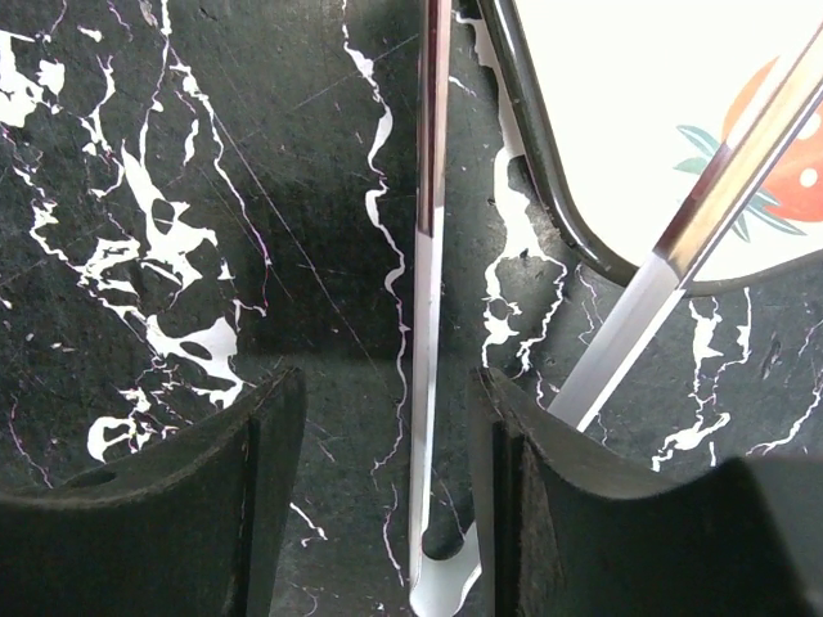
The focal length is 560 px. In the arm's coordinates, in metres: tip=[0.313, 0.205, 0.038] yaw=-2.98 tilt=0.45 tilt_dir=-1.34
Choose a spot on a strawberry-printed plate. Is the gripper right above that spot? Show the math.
Strawberry-printed plate: at (633, 76)
Where the gripper would land: (389, 336)
Gap right in the picture ≈ 0.061 m
Gap up in the picture ≈ 0.074 m
Picture right, in the arm's axes = (cos(yaw), sin(yaw)) = (cos(-2.98), sin(-2.98)) = (-0.987, -0.161)
Picture up, in the arm's axes = (-sin(yaw), cos(yaw)) = (0.161, -0.987)
Move = gap right × picture right + gap up × picture up = 0.061 × (-0.987, -0.161) + 0.074 × (0.161, -0.987) = (-0.048, -0.083) m
Goal = tip + move = (0.313, 0.205) + (-0.048, -0.083) = (0.265, 0.122) m
Distance to move = √((-0.048)² + (-0.083)²) = 0.096 m
Lined up (within 0.02 m)? 0.096 ≥ 0.02, so no
